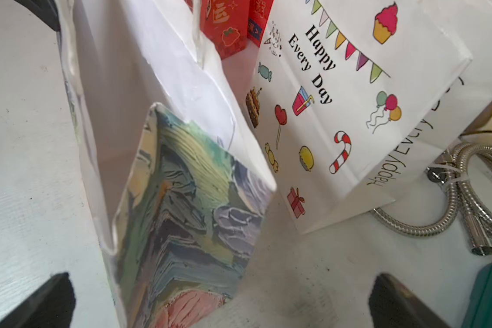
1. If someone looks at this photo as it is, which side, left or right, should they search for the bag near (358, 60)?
right
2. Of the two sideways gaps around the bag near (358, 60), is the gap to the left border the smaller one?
no
